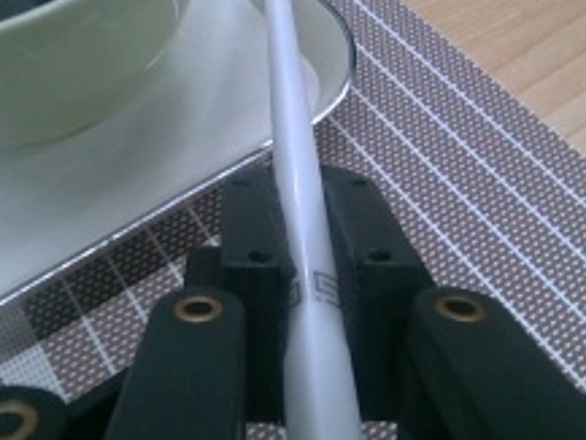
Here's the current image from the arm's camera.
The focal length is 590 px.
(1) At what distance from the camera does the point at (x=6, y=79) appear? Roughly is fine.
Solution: In this image, the depth of the point at (x=6, y=79) is roughly 11 cm.
